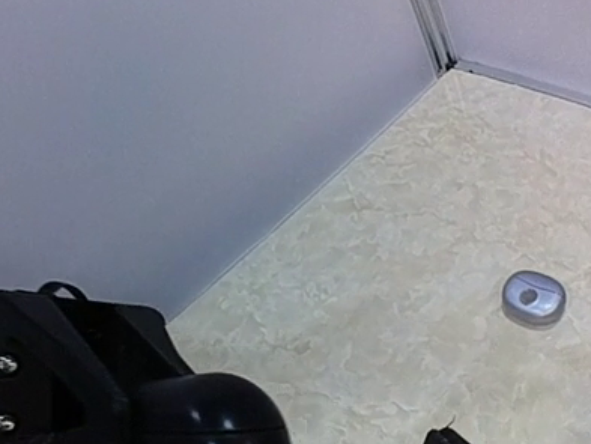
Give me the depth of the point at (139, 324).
17.9 cm
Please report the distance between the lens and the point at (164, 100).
58.3 cm
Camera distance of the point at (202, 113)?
61.8 cm
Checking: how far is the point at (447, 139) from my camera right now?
66.6 cm
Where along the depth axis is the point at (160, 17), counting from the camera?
54.0 cm
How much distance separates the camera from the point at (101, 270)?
62.1 cm
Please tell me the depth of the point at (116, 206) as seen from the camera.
60.0 cm
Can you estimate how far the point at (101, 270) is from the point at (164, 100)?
23.1 cm
